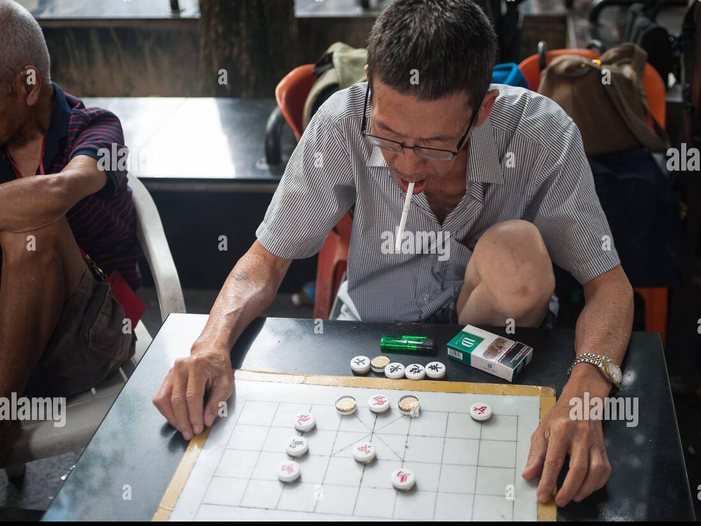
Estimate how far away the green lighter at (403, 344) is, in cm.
120.3
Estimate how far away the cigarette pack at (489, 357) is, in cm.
117.3
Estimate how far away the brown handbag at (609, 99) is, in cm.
199.3
